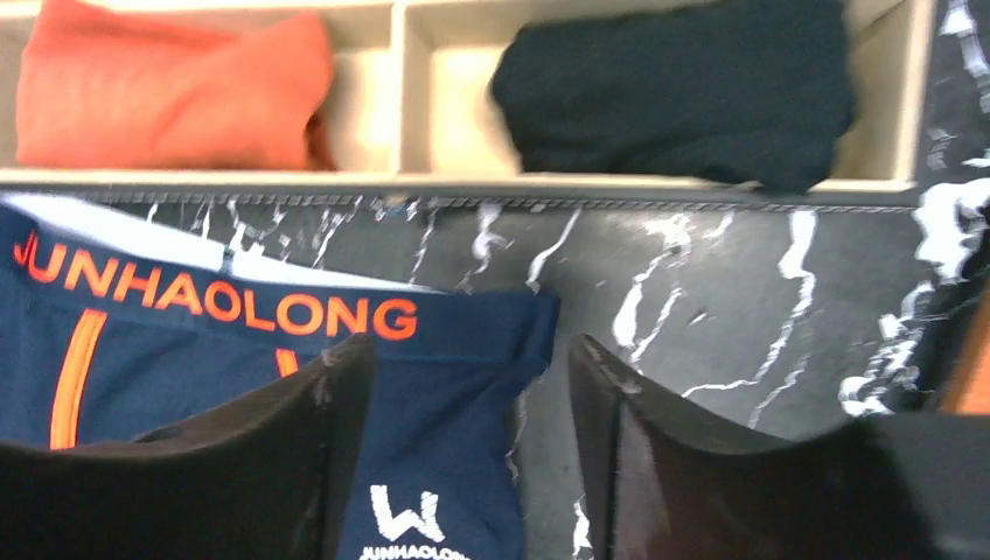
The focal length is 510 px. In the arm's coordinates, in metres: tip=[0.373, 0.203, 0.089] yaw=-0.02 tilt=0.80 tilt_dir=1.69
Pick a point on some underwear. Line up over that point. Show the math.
Underwear: at (146, 337)
Going straight down, the gripper lands at: (497, 314)
Error right in the image ≈ -0.164 m
Error up in the image ≈ -0.013 m
Image right, in the arm's axes = (cos(yaw), sin(yaw)) = (cos(-0.02), sin(-0.02)) = (1.000, -0.020)
Image up, in the arm's axes = (-sin(yaw), cos(yaw)) = (0.020, 1.000)
Move = error right × image right + error up × image up = -0.164 × (1.000, -0.020) + (-0.013) × (0.020, 1.000) = (-0.164, -0.010) m
New position = tip + move = (0.373, 0.203) + (-0.164, -0.010) = (0.209, 0.193) m
Length of the move = √((-0.164)² + (-0.010)²) = 0.164 m
Already lined up (within 0.02 m)? 0.164 ≥ 0.02, so no
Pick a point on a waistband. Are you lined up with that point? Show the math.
Waistband: at (427, 326)
Going straight down, the gripper lands at: (497, 314)
Error right in the image ≈ -0.031 m
Error up in the image ≈ -0.007 m
Image right, in the arm's axes = (cos(yaw), sin(yaw)) = (cos(-0.02), sin(-0.02)) = (1.000, -0.020)
Image up, in the arm's axes = (-sin(yaw), cos(yaw)) = (0.020, 1.000)
Move = error right × image right + error up × image up = -0.031 × (1.000, -0.020) + (-0.007) × (0.020, 1.000) = (-0.031, -0.006) m
New position = tip + move = (0.373, 0.203) + (-0.031, -0.006) = (0.342, 0.197) m
Length of the move = √((-0.031)² + (-0.006)²) = 0.032 m
Lined up (within 0.02 m)? 0.032 ≥ 0.02, so no
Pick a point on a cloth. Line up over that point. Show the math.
Cloth: at (150, 93)
Going straight down, the gripper lands at: (497, 314)
Error right in the image ≈ -0.109 m
Error up in the image ≈ 0.079 m
Image right, in the arm's axes = (cos(yaw), sin(yaw)) = (cos(-0.02), sin(-0.02)) = (1.000, -0.020)
Image up, in the arm's axes = (-sin(yaw), cos(yaw)) = (0.020, 1.000)
Move = error right × image right + error up × image up = -0.109 × (1.000, -0.020) + 0.079 × (0.020, 1.000) = (-0.107, 0.081) m
New position = tip + move = (0.373, 0.203) + (-0.107, 0.081) = (0.266, 0.284) m
Length of the move = √((-0.107)² + 0.081²) = 0.134 m
Already lined up (within 0.02 m)? 0.134 ≥ 0.02, so no
